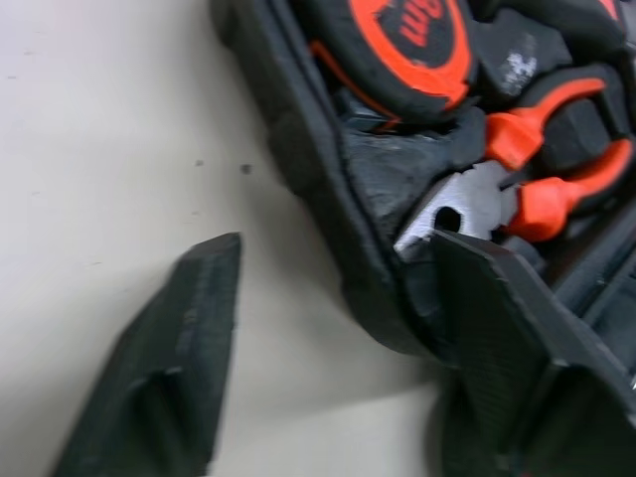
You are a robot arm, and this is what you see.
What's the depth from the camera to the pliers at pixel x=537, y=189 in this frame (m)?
0.136 m
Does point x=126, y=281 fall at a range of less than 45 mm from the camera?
no
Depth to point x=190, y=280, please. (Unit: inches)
2.9 in
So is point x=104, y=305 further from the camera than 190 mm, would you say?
no
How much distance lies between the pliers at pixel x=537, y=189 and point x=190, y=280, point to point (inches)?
4.8 in
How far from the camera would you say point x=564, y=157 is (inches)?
5.9 in
